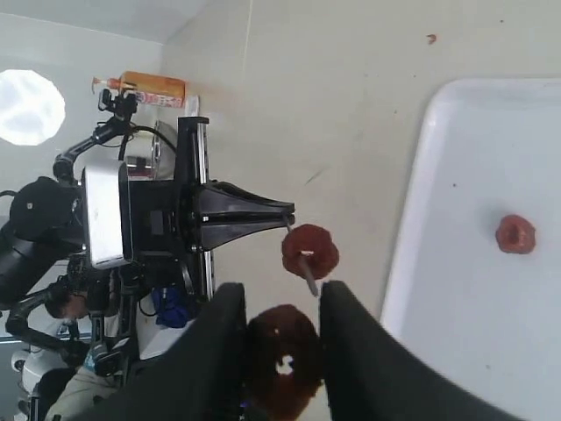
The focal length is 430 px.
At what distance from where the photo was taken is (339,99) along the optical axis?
49.3cm

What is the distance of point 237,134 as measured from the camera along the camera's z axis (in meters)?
0.835

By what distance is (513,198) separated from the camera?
27.8 centimetres

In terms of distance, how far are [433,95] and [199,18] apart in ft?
3.428

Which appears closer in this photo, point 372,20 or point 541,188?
point 541,188

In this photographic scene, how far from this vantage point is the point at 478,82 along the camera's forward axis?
12.02 inches

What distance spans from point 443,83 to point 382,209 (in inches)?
4.82

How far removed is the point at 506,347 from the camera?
27.5 cm

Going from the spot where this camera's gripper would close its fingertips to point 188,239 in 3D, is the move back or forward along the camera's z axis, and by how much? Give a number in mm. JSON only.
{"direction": "forward", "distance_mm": 132}

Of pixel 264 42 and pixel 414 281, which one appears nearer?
pixel 414 281

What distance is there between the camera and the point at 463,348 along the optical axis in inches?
12.04

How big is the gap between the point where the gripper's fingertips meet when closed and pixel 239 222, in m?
0.129

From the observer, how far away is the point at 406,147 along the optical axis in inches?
14.98

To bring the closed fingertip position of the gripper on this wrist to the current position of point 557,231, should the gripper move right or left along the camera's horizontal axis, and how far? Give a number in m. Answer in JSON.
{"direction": "right", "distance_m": 0.159}

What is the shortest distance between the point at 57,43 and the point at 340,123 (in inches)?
62.55

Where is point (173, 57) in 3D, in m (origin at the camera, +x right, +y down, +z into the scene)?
(-0.396, -0.508, 1.622)

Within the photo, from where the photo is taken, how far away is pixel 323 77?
1.746 ft

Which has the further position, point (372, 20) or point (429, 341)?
point (372, 20)

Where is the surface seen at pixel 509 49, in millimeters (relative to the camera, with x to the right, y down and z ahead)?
(154, -96, 292)

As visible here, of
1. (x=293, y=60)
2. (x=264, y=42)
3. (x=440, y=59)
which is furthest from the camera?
(x=264, y=42)

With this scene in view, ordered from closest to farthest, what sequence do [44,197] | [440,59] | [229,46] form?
[44,197]
[440,59]
[229,46]

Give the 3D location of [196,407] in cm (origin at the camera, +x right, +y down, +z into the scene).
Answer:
(-1.2, 3.1, 6.3)

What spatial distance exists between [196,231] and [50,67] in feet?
5.705

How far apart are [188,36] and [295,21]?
85.3 cm

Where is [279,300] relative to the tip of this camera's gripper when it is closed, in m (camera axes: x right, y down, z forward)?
(-0.002, 0.115, 0.480)

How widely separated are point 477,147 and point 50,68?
5.830 feet

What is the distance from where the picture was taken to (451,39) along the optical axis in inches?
13.43
